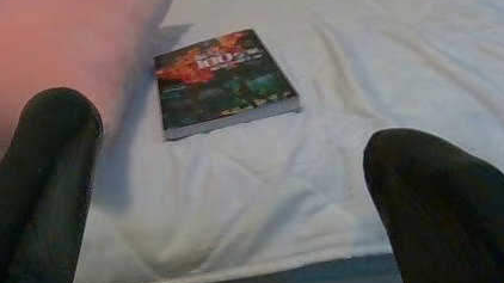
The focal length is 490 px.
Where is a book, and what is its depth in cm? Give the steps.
Pixel: (219, 81)
Edge pixels: (159, 96), (278, 68)
Span in pixels = √((278 − 159)² + (96 − 68)²) = 122 px
Actual span ≈ 13.7 cm
Distance = focal length × actual span ÷ span in pixels = 490 × 13.7 ÷ 122 = 55.0 cm
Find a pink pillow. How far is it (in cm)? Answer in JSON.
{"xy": [75, 30], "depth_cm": 48.5}
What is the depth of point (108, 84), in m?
0.450
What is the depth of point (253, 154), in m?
0.444
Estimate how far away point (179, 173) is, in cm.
44.8
